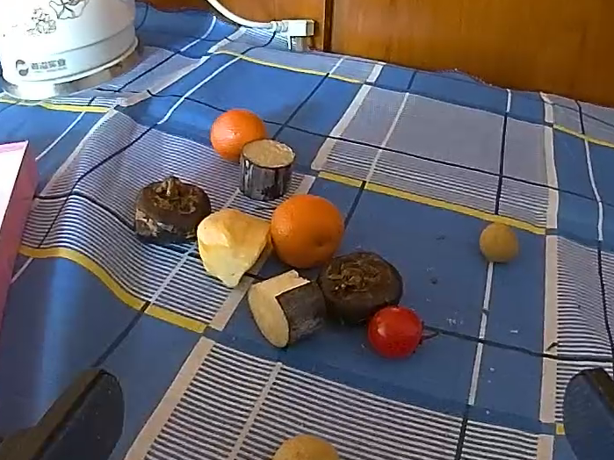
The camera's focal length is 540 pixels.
(1) Lowering the maximum range of a depth filter until one of the cut chunk located at (285, 307) or the white ceramic kettle located at (60, 3) is dropped, which goes first?
Solution: the white ceramic kettle
(2) If the image were rotated 90 degrees counterclockwise, would the red tomato located at (395, 329) be above or below the cut chunk located at (285, 307)?
Solution: above
(3) Which direction, right or left, would the cut chunk located at (285, 307) need to go to end up on the other side of the white ceramic kettle located at (60, 3) as seen by the camera?
Solution: left
(4) If this photo were rotated 90 degrees counterclockwise, would the red tomato located at (395, 329) be below or above the white ceramic kettle located at (60, 3)?
Solution: above
(5) Pulled directly away from the camera, would the white ceramic kettle located at (60, 3) lead the way ahead of the cut chunk located at (285, 307)?
Solution: yes
